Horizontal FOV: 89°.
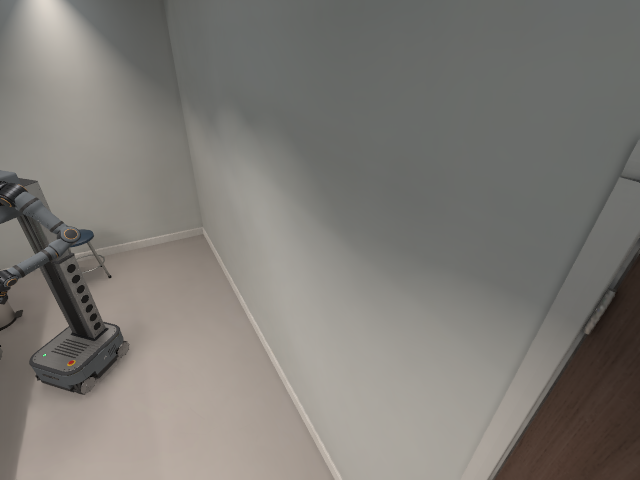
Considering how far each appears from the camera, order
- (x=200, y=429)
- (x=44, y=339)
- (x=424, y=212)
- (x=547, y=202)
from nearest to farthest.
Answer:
1. (x=547, y=202)
2. (x=424, y=212)
3. (x=200, y=429)
4. (x=44, y=339)

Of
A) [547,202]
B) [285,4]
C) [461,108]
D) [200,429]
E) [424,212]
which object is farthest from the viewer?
[200,429]

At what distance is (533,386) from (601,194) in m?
0.390

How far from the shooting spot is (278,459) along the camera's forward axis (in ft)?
6.392

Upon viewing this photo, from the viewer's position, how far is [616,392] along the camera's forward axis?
0.528 metres

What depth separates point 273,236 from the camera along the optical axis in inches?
72.31

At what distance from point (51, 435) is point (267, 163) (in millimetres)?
2181

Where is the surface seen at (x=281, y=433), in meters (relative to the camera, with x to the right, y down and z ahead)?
(-0.248, 1.245, 2.079)

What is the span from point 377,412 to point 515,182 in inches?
40.51

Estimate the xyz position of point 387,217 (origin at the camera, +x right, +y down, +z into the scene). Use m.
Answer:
(0.193, -0.064, 0.924)

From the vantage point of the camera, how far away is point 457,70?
634 millimetres

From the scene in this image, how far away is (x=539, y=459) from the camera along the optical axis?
0.682 m

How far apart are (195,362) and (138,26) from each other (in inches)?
119.29

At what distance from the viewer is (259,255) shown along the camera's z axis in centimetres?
218.4

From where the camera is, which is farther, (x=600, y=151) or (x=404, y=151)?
(x=404, y=151)

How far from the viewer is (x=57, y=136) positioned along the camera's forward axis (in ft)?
9.961

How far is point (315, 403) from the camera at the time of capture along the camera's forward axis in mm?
1890

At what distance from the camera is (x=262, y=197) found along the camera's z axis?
1.843m

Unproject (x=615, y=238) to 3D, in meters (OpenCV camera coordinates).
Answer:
(0.428, -0.002, 0.469)

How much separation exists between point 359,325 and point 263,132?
1.026m

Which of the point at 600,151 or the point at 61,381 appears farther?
the point at 61,381

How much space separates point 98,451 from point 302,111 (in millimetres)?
2298

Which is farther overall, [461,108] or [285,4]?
[285,4]
